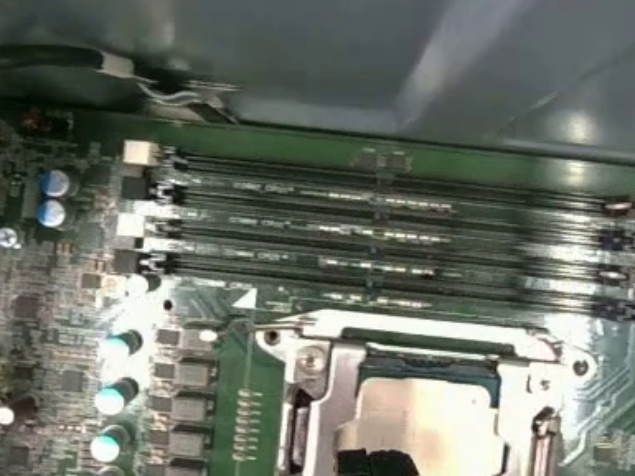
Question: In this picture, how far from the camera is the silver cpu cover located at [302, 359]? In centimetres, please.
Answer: 19.3 centimetres

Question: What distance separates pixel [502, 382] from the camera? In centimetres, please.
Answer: 19.2 centimetres

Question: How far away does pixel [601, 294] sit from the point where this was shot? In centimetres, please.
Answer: 19.5 centimetres

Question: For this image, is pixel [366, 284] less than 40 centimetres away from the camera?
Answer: yes

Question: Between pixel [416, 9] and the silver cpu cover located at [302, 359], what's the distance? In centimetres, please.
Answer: 12.0 centimetres

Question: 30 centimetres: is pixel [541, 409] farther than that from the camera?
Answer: no

